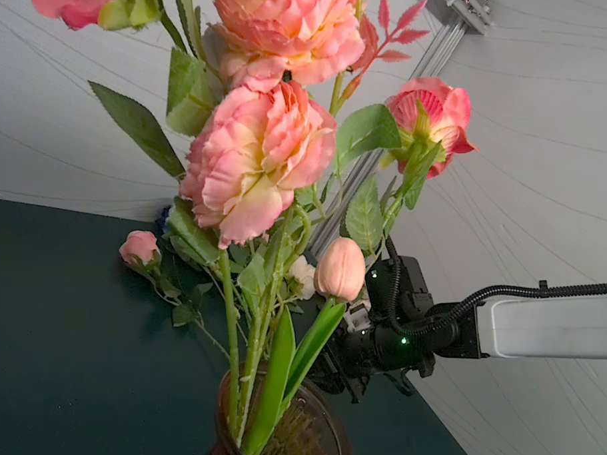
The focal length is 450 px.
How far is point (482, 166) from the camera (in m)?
0.853
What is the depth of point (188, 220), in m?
0.200
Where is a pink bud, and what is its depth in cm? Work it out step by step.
Location: (341, 270)
Endpoints: (334, 298), (349, 239)
Apparent span = √((349 - 334)² + (298 - 239)²) = 61 px
Real span ≈ 4.0 cm
Distance = focal length · real span / apparent span = 450 · 4.0 / 61 = 29.5 cm
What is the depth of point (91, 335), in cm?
53.2
